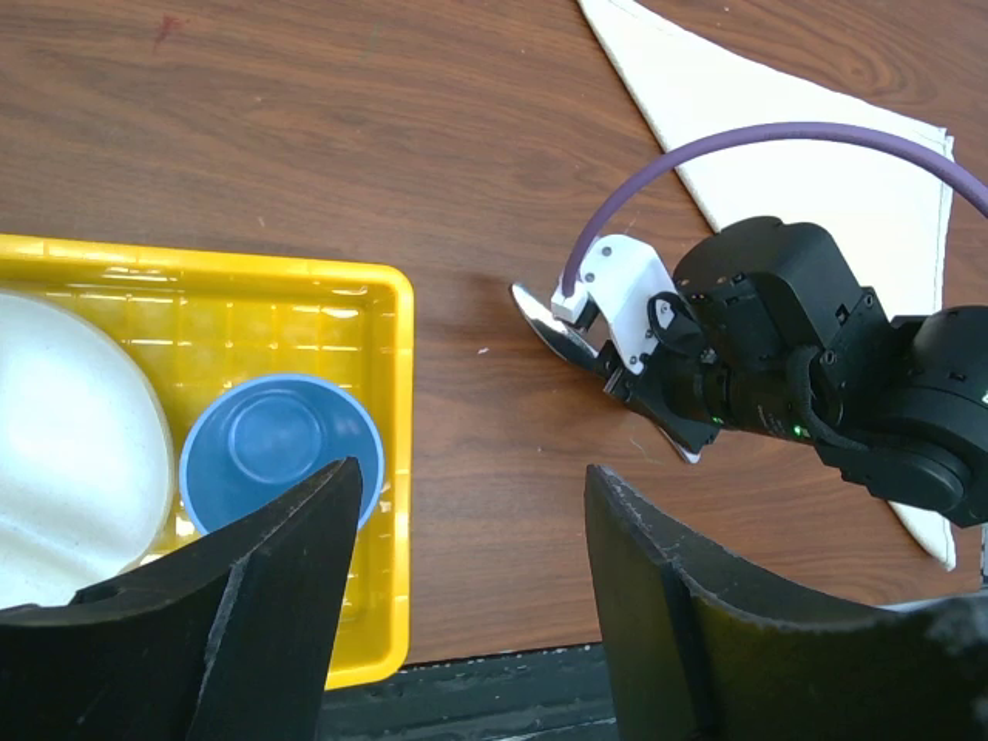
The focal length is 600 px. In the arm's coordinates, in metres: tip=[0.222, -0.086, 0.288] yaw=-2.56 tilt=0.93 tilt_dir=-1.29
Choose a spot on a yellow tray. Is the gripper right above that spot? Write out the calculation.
Yellow tray: pixel (207, 323)
Spot straight below the gripper: (362, 434)
Gap right in the image: about -0.077 m
Gap up in the image: about 0.061 m
Image right, in the arm's axes = (cos(yaw), sin(yaw)) = (cos(-2.56), sin(-2.56)) = (-0.836, -0.549)
Image up, in the arm's axes = (-sin(yaw), cos(yaw)) = (0.549, -0.836)
Move = gap right * image right + gap up * image up = -0.077 * (-0.836, -0.549) + 0.061 * (0.549, -0.836) = (0.098, -0.009) m
Goal = tip + move = (0.222, -0.086) + (0.098, -0.009) = (0.320, -0.095) m
Length of the move = sqrt(0.098^2 + (-0.009)^2) = 0.098 m
Lined up (within 0.02 m)? 0.098 >= 0.02, so no
